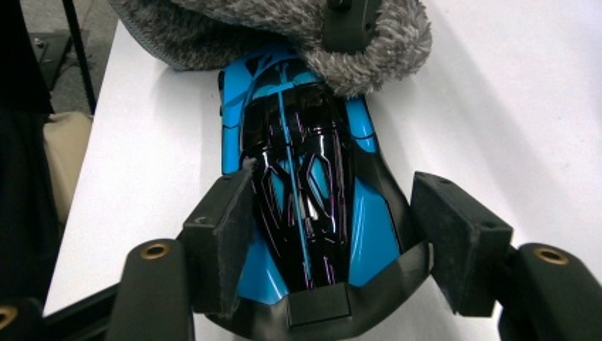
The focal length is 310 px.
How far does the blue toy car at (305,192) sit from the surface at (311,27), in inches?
3.0
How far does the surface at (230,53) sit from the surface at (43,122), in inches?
8.1
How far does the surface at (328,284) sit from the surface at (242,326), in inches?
1.0
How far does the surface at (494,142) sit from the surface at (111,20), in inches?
60.3
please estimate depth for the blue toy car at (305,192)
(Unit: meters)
0.097
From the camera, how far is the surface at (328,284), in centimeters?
8.3
